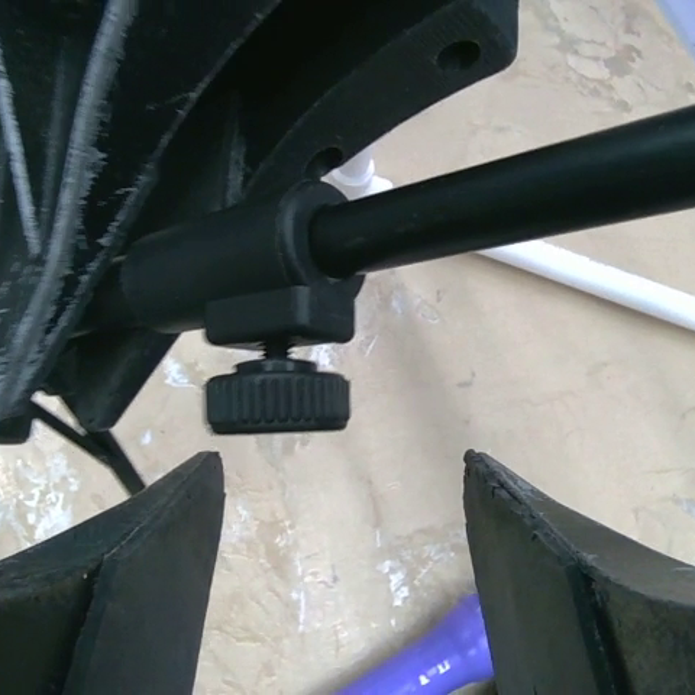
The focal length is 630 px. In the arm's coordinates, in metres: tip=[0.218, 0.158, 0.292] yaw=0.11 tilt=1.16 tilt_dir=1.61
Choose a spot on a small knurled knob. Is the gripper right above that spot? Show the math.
Small knurled knob: pixel (278, 397)
Going straight down, the gripper lands at: (278, 540)
Error right in the picture ≈ -0.019 m
Error up in the picture ≈ -0.001 m
Picture right, in the arm's axes = (cos(yaw), sin(yaw)) = (cos(0.11), sin(0.11)) = (0.994, 0.110)
Picture up, in the arm's axes = (-sin(yaw), cos(yaw)) = (-0.110, 0.994)
Move = error right × picture right + error up × picture up = -0.019 × (0.994, 0.110) + (-0.001) × (-0.110, 0.994) = (-0.019, -0.003) m
Goal = tip + move = (0.218, 0.158) + (-0.019, -0.003) = (0.199, 0.155) m
Length of the move = √((-0.019)² + (-0.003)²) = 0.019 m
Lined up (within 0.02 m)? 0.019 < 0.02, so yes
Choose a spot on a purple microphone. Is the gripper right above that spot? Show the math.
Purple microphone: pixel (440, 665)
Going straight down, the gripper lands at: (278, 540)
Error right in the picture ≈ 0.095 m
Error up in the picture ≈ -0.072 m
Picture right, in the arm's axes = (cos(yaw), sin(yaw)) = (cos(0.11), sin(0.11)) = (0.994, 0.110)
Picture up, in the arm's axes = (-sin(yaw), cos(yaw)) = (-0.110, 0.994)
Move = error right × picture right + error up × picture up = 0.095 × (0.994, 0.110) + (-0.072) × (-0.110, 0.994) = (0.102, -0.061) m
Goal = tip + move = (0.218, 0.158) + (0.102, -0.061) = (0.320, 0.097) m
Length of the move = √(0.102² + (-0.061)²) = 0.119 m
Lined up (within 0.02 m)? 0.119 ≥ 0.02, so no
